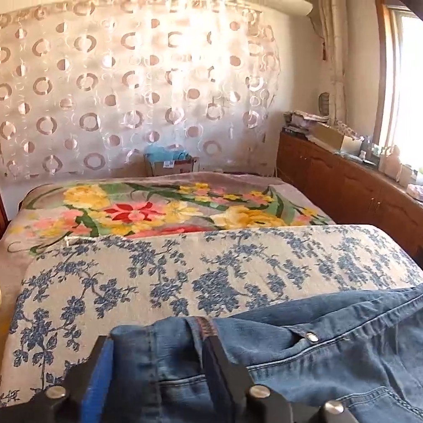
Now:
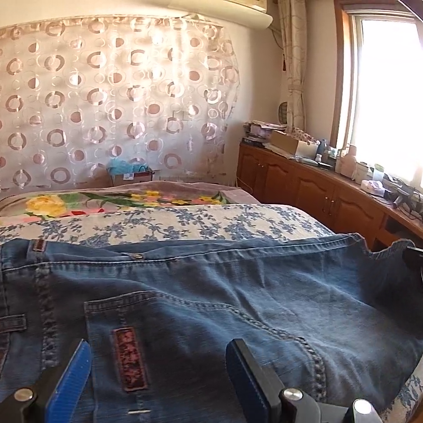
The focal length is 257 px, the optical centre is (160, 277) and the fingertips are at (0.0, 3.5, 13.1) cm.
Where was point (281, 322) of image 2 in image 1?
[415, 397]
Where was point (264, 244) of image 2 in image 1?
[395, 303]
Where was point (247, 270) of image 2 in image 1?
[388, 338]
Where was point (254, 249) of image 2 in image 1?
[391, 312]
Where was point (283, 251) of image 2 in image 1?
[407, 309]
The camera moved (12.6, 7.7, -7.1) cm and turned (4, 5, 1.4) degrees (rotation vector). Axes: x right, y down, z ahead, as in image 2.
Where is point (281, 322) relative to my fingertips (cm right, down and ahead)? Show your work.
Same point in image 1: (415, 397)
Lens distortion: too large to triangulate
Estimated depth ≈ 21.3 cm
Right of the camera ≈ 11.0 cm
Down from the camera ≈ 4.1 cm
Offset = (right, down, depth) - fingertips = (11.0, 4.1, 21.3) - (0.0, 3.5, 13.1) = (11.0, 0.6, 8.2) cm
Is that point where the fingertips would close? no
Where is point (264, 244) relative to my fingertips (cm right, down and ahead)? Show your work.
Same point in image 1: (395, 303)
Lens distortion: too large to triangulate
Estimated depth ≈ 28.8 cm
Right of the camera ≈ 12.4 cm
Down from the camera ≈ -3.9 cm
Offset = (right, down, depth) - fingertips = (12.4, -3.9, 28.8) - (0.0, 3.5, 13.1) = (12.4, -7.4, 15.7) cm
Is that point where the fingertips would close? no
